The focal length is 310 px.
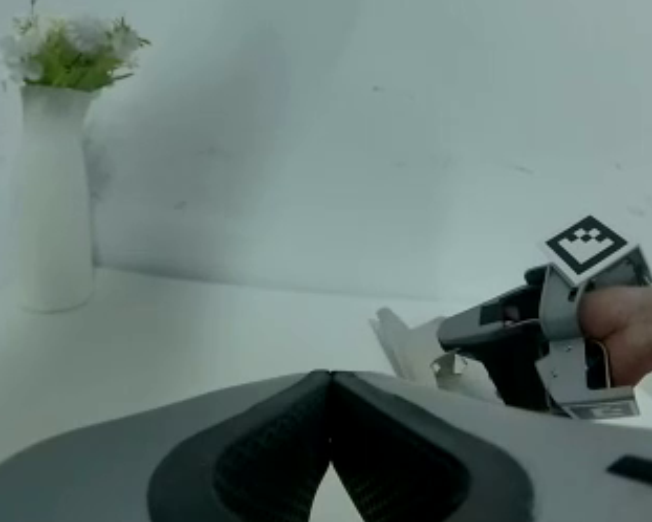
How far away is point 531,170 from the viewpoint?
470mm

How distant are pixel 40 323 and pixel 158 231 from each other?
7.97 inches

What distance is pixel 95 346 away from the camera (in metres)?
0.27

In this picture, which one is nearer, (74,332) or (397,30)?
(74,332)

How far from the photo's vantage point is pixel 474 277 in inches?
20.29

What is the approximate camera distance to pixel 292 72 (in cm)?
38.2

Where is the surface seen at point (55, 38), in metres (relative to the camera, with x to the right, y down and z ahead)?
(-0.244, -0.189, 0.187)

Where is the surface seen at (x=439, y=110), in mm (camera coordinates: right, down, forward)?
(170, -222, 421)

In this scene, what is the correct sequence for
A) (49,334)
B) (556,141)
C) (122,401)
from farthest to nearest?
1. (556,141)
2. (49,334)
3. (122,401)

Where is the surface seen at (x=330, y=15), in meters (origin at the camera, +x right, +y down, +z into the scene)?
(0.006, -0.339, 0.360)

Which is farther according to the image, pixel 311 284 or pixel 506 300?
pixel 311 284

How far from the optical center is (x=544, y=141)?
456mm

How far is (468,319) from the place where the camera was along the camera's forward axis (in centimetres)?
28.9

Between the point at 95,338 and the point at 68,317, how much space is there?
5.3 cm

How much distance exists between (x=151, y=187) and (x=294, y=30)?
0.30 metres

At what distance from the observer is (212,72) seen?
0.37 meters

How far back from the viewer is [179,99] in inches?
14.71

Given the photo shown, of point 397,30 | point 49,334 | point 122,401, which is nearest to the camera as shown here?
point 122,401

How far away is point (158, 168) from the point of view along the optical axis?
399 mm

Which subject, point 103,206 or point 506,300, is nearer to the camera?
point 506,300

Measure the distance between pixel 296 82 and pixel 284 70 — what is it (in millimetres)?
25

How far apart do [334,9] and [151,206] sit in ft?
1.26

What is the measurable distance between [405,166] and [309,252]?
191 mm
